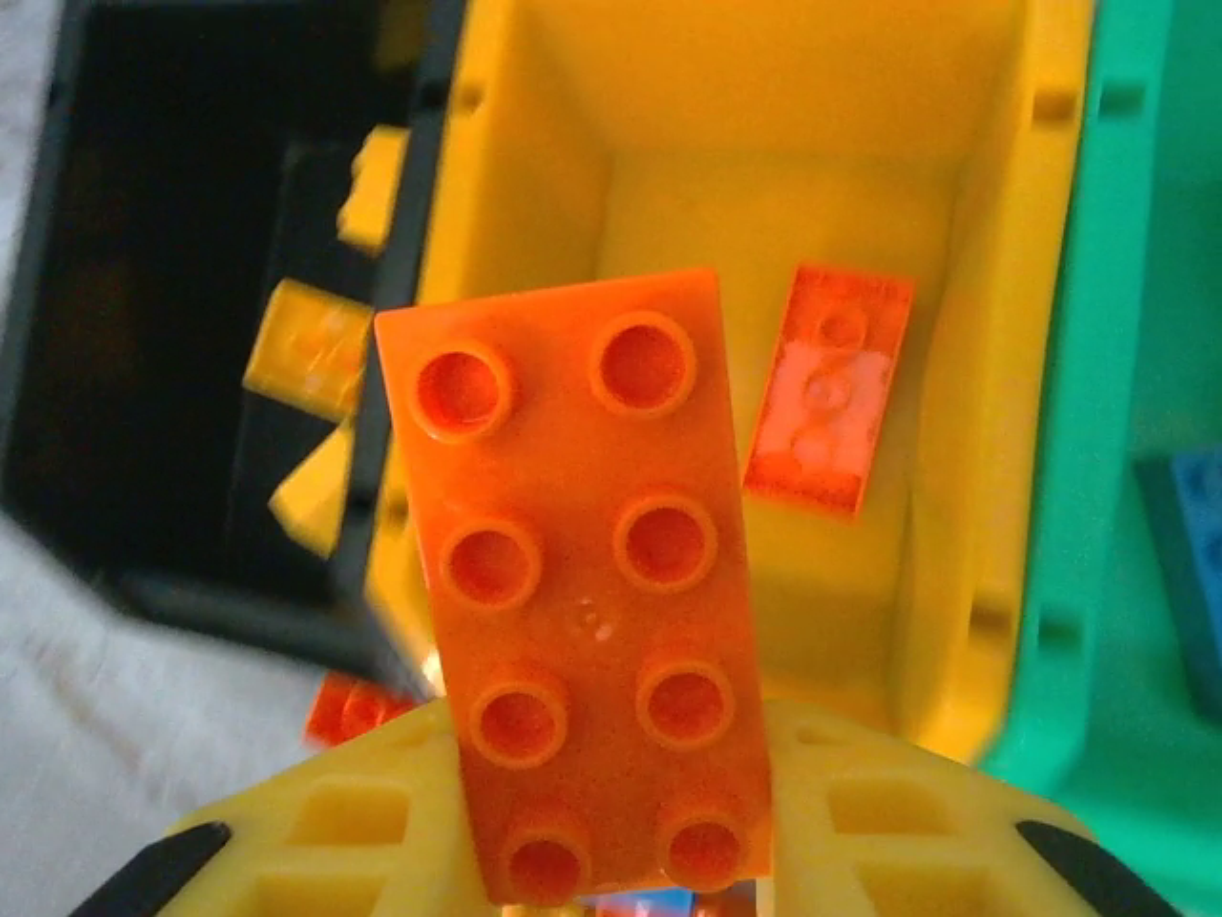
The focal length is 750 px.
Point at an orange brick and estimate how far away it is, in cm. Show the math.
Position in the image: (562, 415)
Edges: (434, 613), (747, 574)
Size in the image = sqrt((747 - 434)^2 + (613 - 574)^2) = 315 px
True size: about 3.0 cm
Depth = focal length * true size / size in the image = 750 * 3.0 / 315 = 7.1 cm
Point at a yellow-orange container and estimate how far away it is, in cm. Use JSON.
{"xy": [749, 142], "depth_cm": 20.5}
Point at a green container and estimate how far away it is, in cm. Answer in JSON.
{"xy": [1104, 734], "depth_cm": 18.1}
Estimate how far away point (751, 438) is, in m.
0.20
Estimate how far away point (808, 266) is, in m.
0.20
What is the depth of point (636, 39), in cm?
16.5
